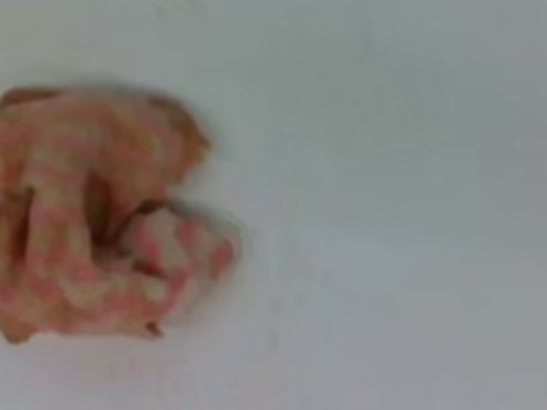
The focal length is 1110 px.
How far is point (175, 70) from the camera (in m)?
0.421
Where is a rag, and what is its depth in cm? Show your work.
Pixel: (78, 216)
Endpoints: (78, 87), (78, 333)
Apparent size = 333 − 87 = 246 px
Physical size ≈ 8.4 cm
Distance from the camera = focal length × physical size / apparent size = 1110 × 8.4 / 246 = 37.9 cm
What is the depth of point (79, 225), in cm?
34.8
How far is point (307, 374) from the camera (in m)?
0.366
